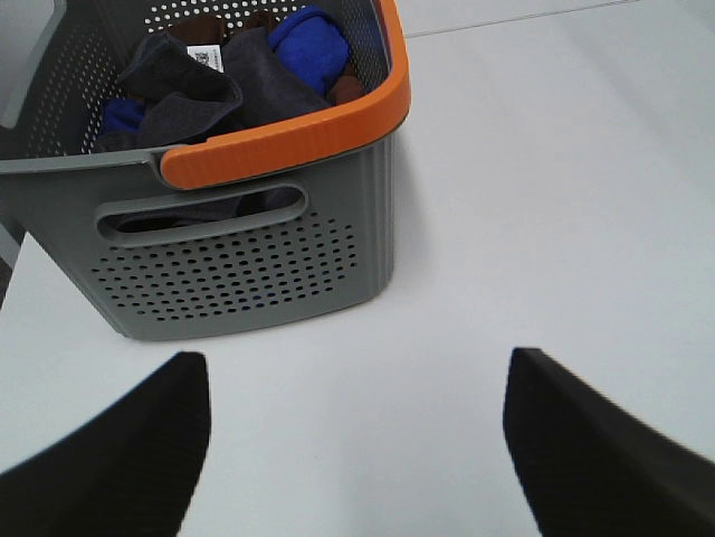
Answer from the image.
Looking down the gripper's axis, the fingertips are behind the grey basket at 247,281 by 24 centimetres.
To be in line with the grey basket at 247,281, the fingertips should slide 7 centimetres left.
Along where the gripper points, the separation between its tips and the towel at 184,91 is 35 centimetres.
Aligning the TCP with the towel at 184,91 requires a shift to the left.
